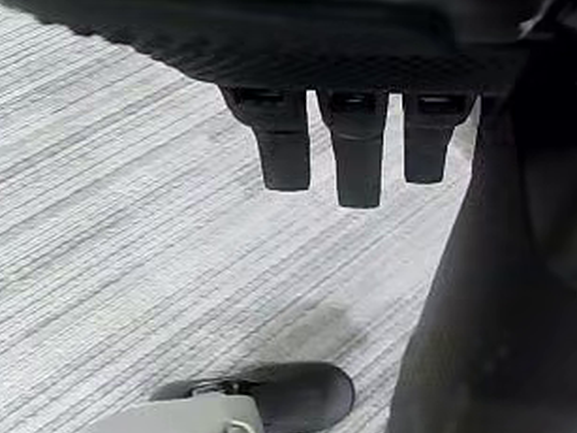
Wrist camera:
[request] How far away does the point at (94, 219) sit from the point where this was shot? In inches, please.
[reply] About 23.7 in.
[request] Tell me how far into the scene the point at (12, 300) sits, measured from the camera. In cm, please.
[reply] It's 58.0 cm away.
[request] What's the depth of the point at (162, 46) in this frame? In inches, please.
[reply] Roughly 2.9 in from the viewpoint.
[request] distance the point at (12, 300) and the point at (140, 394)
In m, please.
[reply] About 0.140 m, straight-line.
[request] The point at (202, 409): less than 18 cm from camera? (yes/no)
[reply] no
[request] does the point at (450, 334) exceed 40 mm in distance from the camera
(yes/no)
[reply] yes
